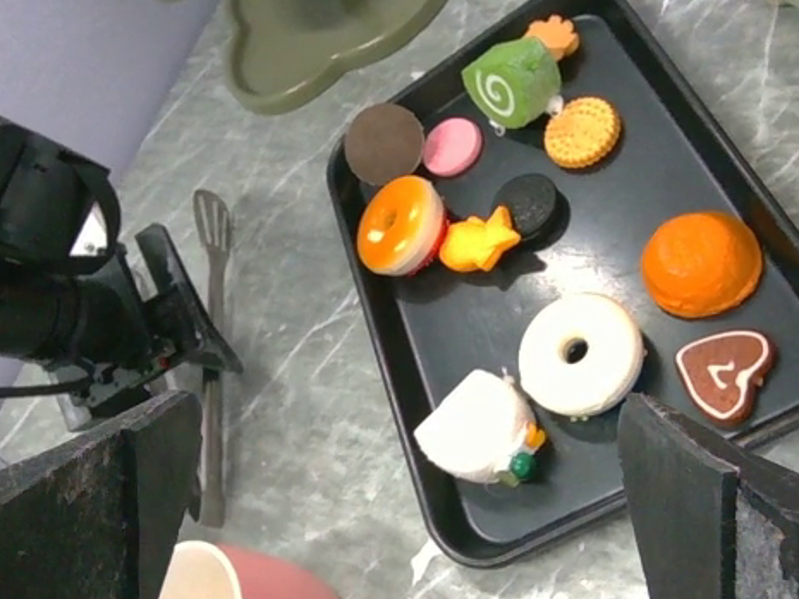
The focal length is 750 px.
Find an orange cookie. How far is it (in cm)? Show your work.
Position in the image: (581, 133)
Endpoints: (554, 160), (610, 105)
Apparent span = √((610 - 554)² + (160 - 105)²) = 78 px
Real span ≈ 4.8 cm
Distance = focal length · real span / apparent span = 750 · 4.8 / 78 = 46.2 cm
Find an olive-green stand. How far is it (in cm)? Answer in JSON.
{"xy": [329, 21], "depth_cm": 65.7}
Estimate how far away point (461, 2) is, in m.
0.589
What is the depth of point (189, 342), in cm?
48.4
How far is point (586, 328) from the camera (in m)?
0.401
